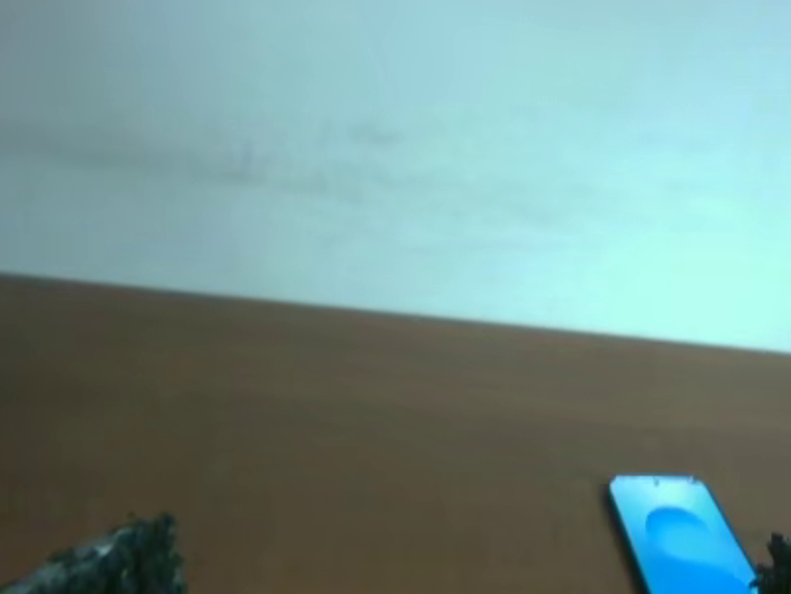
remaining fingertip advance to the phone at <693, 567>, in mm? About 219 mm.
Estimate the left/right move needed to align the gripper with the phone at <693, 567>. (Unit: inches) Right 5.1 in.
